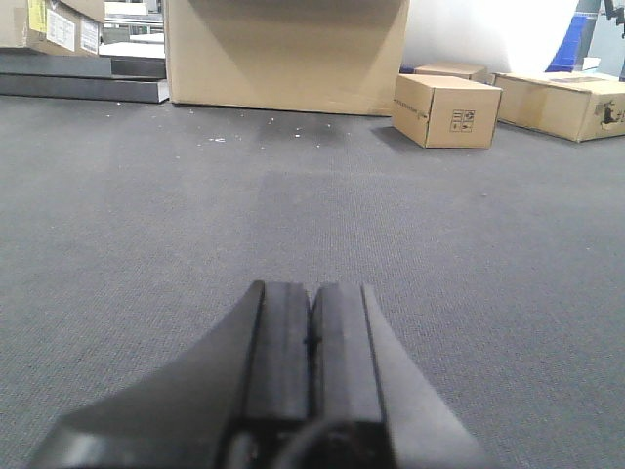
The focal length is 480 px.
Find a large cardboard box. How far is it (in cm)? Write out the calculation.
Pixel: (326, 56)
Edge pixels: (167, 57), (400, 57)
Size in the image = 400 - 167 = 233 px
True size ~ 43.2 cm
Depth = focal length * true size / size in the image = 480 * 43.2 / 233 = 89.0 cm
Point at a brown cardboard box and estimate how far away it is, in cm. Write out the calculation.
Pixel: (480, 70)
Edge pixels: (421, 66), (487, 75)
Size in the image = sqrt((487 - 421)**2 + (75 - 66)**2) = 67 px
True size ~ 13.1 cm
Depth = focal length * true size / size in the image = 480 * 13.1 / 67 = 93.9 cm
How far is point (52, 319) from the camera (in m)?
0.323
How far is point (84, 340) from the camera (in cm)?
30.6
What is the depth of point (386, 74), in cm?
92.4
